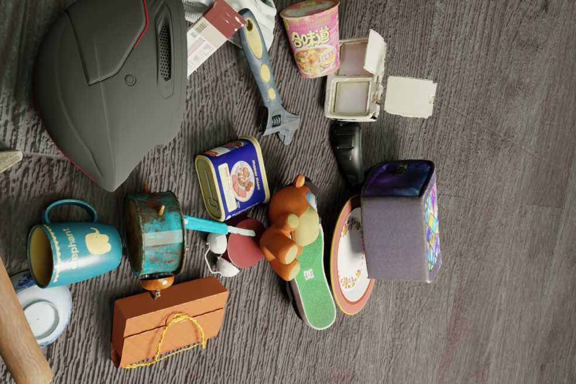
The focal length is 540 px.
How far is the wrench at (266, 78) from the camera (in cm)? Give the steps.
Edges: (250, 10), (284, 144)
True span across the line of sight: about 21.5 cm
Span in the image = sqrt((284 - 250)^2 + (144 - 10)^2) = 138 px
Depth = focal length * true span / span in the image = 540 * 21.5 / 138 = 84.1 cm
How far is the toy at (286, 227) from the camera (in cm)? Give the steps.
Edges: (305, 176), (278, 275)
True span across the line of sight: about 16.7 cm
Span in the image = sqrt((305 - 278)^2 + (275 - 176)^2) = 103 px
Depth = focal length * true span / span in the image = 540 * 16.7 / 103 = 87.6 cm
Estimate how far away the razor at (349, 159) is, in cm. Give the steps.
Edges: (347, 121), (351, 189)
True span across the line of sight: about 12.7 cm
Span in the image = sqrt((351 - 347)^2 + (189 - 121)^2) = 68 px
Depth = focal length * true span / span in the image = 540 * 12.7 / 68 = 100.9 cm
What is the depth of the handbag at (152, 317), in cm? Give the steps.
Edges: (111, 335), (226, 302)
True span across the line of sight: about 18.4 cm
Span in the image = sqrt((226 - 111)^2 + (335 - 302)^2) = 120 px
Depth = focal length * true span / span in the image = 540 * 18.4 / 120 = 82.8 cm
